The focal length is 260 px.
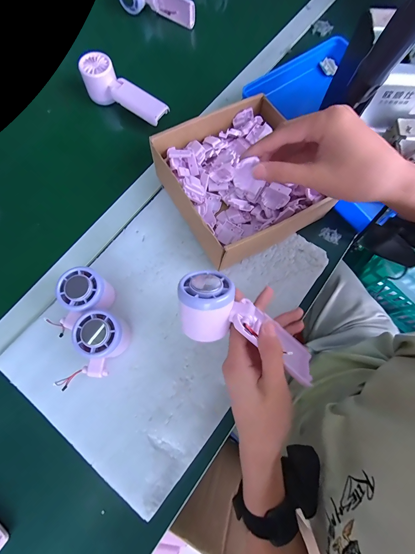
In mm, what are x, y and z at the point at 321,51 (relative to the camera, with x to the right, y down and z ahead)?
(211, -417, 484)

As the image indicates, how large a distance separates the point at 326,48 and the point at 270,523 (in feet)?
2.34

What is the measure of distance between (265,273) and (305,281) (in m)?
0.06

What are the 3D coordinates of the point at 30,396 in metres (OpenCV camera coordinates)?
(-0.223, 0.151, 0.321)

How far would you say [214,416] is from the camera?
317 millimetres

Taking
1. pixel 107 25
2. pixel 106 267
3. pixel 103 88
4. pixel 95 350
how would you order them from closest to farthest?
pixel 95 350 < pixel 106 267 < pixel 103 88 < pixel 107 25

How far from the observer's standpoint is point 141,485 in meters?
0.30

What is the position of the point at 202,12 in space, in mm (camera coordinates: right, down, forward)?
(-12, -660, 654)

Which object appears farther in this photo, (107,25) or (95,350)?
(107,25)

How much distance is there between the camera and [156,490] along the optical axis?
0.30 metres

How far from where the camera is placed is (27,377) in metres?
0.33

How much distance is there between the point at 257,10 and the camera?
1.14 m

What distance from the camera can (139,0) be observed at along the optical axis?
548 millimetres

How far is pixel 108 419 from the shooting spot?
0.32m

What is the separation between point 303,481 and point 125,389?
226 mm

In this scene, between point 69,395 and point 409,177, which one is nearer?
point 409,177

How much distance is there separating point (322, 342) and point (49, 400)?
469 millimetres

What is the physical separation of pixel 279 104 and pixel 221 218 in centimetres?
38.7

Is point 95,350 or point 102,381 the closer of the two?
point 95,350

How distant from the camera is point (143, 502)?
293 millimetres

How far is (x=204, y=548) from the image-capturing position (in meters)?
0.35

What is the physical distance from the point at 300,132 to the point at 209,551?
0.54 metres

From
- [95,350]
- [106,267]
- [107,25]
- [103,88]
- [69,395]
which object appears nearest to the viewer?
[95,350]
